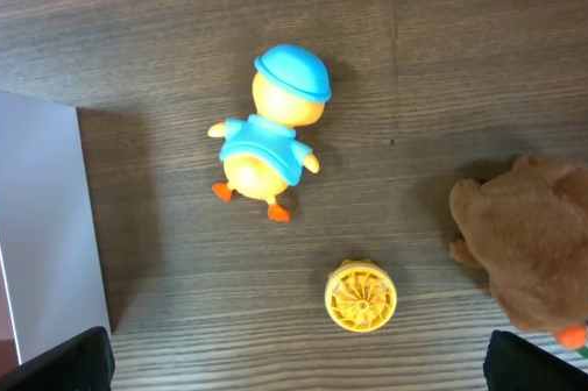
From the camera's perspective, if the gripper moves sideways to knock the brown plush toy located at (542, 219) aside, is the gripper side closest to the brown plush toy located at (542, 219) its left or right?
=> Right.
If someone named the wrong side of the duck located at (264, 157) for the round yellow ribbed toy located at (360, 290) from the camera's view, which side would a correction say: right or left?
=> Right.
Suppose someone rolled the brown plush toy located at (542, 219) directly at the blue hat located at (290, 65). Would it head toward the right or left of the photo?
=> Left.
From the camera's view, to sweep the round yellow ribbed toy located at (360, 290) away from the gripper, do you sweep to the right?
=> Yes.
